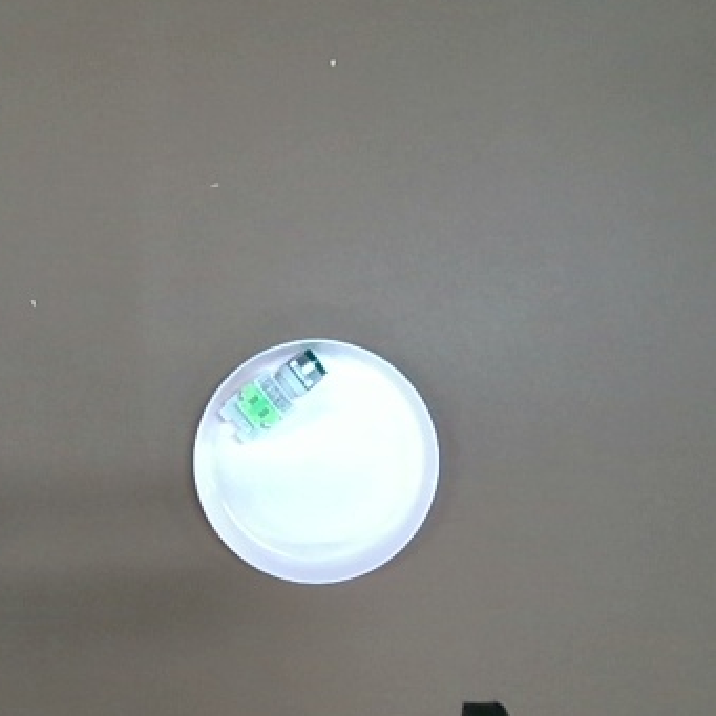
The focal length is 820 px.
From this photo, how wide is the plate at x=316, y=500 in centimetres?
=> ~18.5 cm
